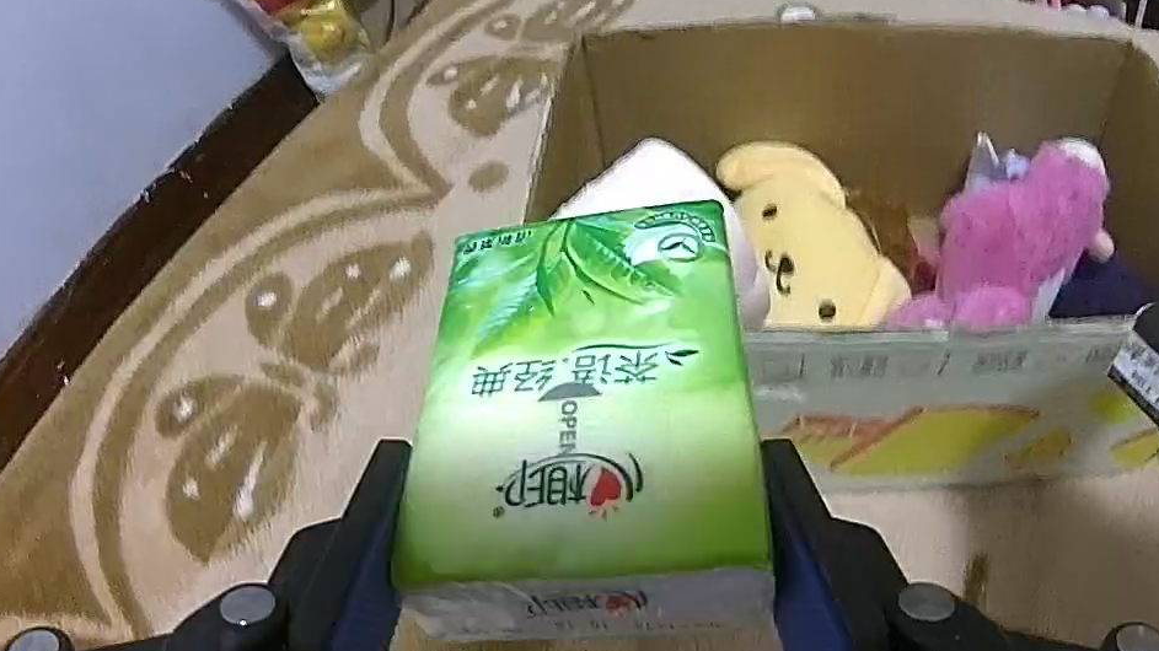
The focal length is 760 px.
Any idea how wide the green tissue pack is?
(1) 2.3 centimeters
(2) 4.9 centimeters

2

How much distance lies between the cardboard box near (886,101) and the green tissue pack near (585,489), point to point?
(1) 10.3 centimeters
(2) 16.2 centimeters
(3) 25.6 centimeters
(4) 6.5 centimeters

3

